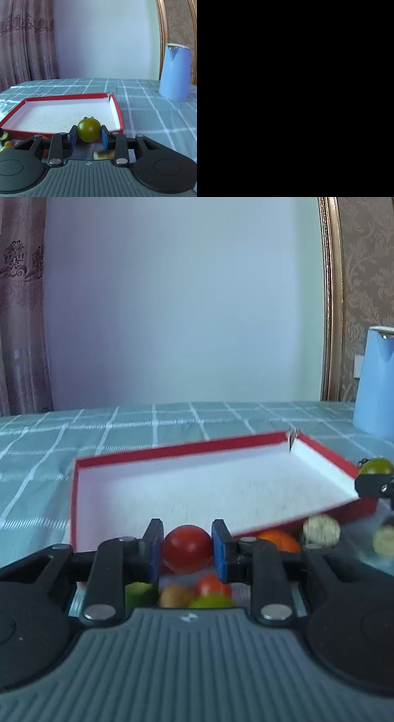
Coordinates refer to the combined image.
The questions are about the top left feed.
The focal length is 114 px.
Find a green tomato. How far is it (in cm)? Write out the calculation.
Location: (89, 129)
Endpoints: (89, 117), (89, 142)
Size in pixels = 142 − 117 = 25 px
Actual size ≈ 3.1 cm
Distance from the camera = focal length × actual size ÷ size in pixels = 114 × 3.1 ÷ 25 = 14.1 cm
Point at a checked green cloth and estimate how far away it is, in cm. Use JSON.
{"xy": [150, 106], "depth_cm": 35.1}
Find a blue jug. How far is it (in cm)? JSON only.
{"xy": [174, 72], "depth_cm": 34.6}
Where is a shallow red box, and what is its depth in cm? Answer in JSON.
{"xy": [118, 109], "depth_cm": 28.7}
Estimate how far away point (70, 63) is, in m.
1.356
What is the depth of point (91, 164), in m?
0.055
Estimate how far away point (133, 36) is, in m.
0.906
